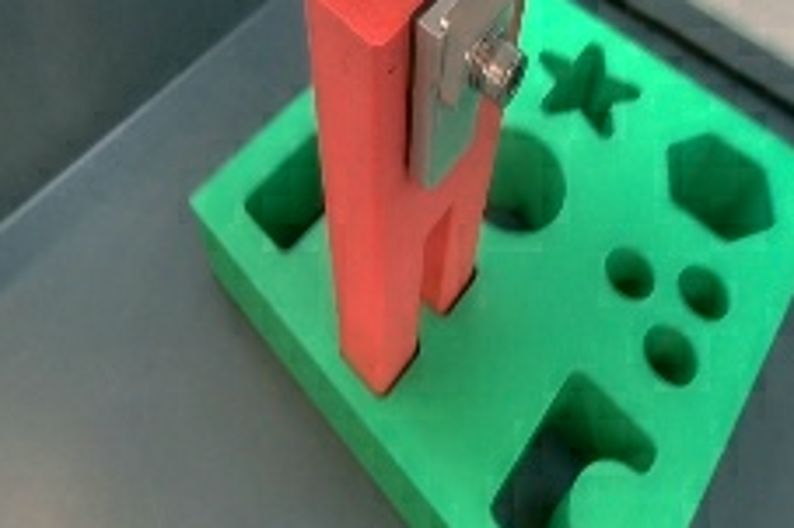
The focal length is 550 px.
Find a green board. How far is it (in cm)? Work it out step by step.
Position in the image: (554, 438)
Edges: (362, 458), (773, 139)
Size in the image = sqrt((773 - 362)**2 + (458 - 139)**2) = 520 px
True size ~ 24.3 cm
Depth = focal length * true size / size in the image = 550 * 24.3 / 520 = 25.7 cm
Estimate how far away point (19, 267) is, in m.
0.319
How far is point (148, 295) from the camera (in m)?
0.308
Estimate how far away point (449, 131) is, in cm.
13.5
